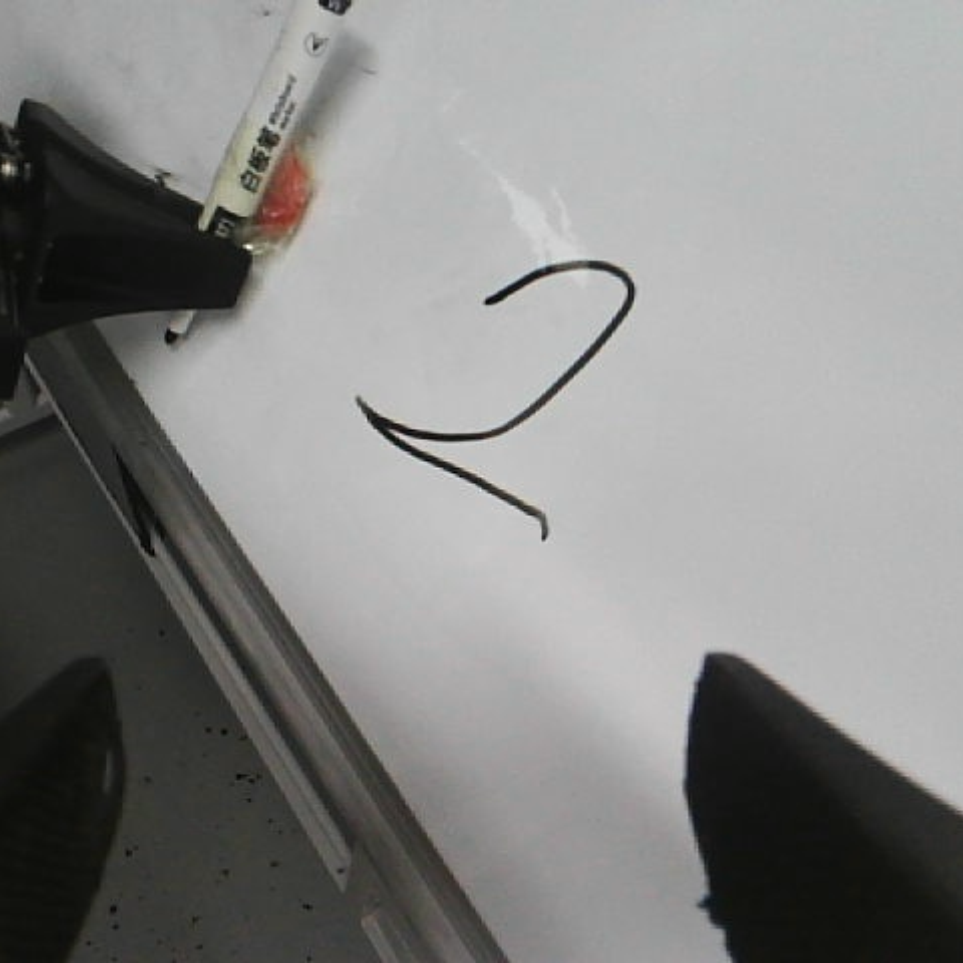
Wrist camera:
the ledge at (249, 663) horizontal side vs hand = left
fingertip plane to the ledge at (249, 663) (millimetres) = 180
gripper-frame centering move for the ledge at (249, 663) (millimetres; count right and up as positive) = -53, -104
